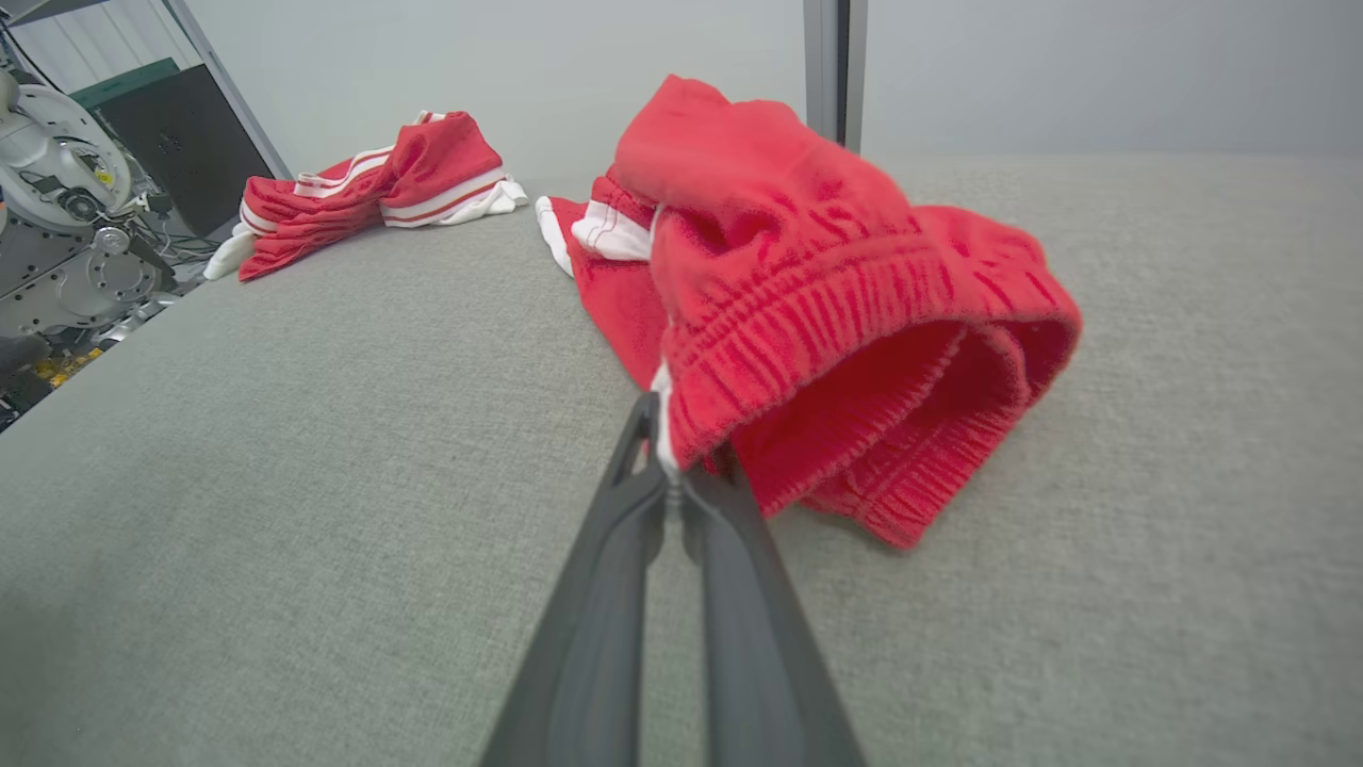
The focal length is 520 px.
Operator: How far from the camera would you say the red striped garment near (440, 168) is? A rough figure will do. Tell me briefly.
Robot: Approximately 15 in.
